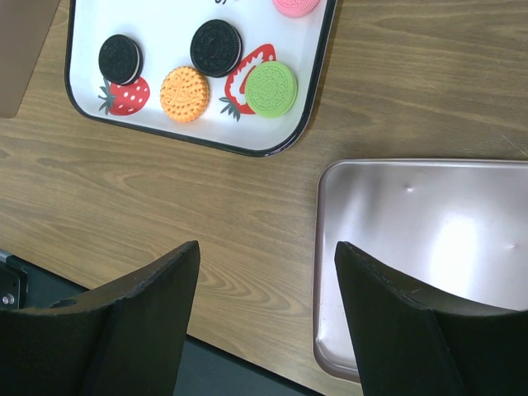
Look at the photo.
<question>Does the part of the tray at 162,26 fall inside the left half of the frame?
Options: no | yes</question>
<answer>yes</answer>
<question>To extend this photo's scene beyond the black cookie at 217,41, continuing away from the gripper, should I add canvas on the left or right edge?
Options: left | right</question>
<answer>left</answer>
